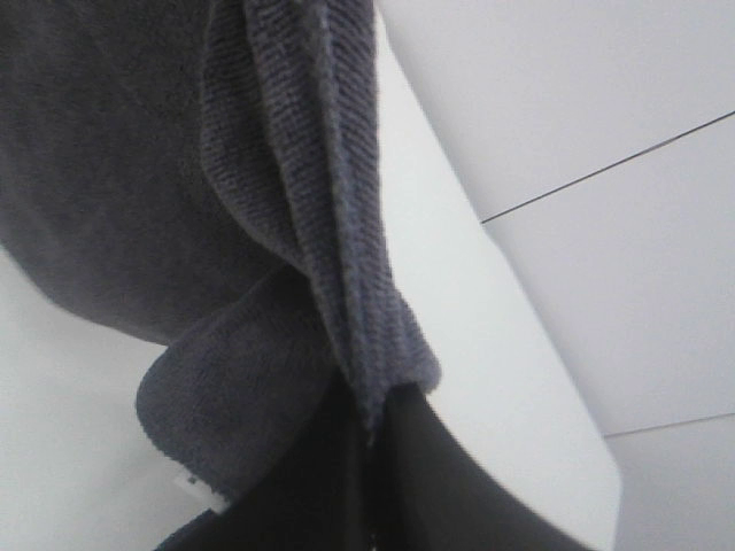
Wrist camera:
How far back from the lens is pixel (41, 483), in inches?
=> Close to 10.9 inches.
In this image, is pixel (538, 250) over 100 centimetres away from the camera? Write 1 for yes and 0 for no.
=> 0
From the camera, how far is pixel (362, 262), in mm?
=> The camera is 95 millimetres from pixel (362, 262).
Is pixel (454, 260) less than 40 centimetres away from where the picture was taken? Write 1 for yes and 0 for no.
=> 0
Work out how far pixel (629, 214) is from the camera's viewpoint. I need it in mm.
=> Its depth is about 734 millimetres.
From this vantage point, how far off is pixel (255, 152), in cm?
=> About 10.6 centimetres from the camera.
